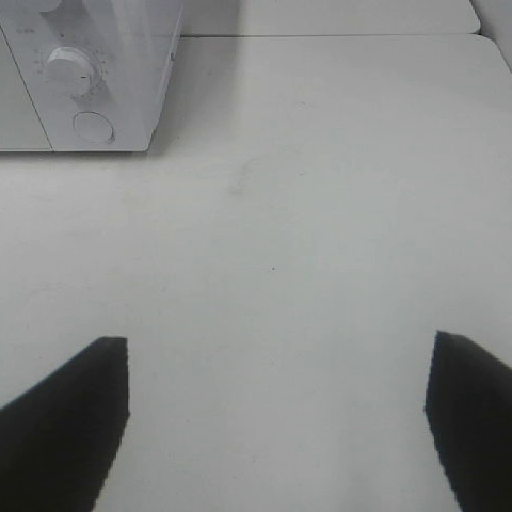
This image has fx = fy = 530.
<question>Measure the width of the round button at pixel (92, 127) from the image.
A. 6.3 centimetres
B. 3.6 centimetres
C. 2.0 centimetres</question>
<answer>B</answer>
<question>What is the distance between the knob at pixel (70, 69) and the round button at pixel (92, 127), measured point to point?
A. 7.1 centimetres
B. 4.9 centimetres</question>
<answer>A</answer>
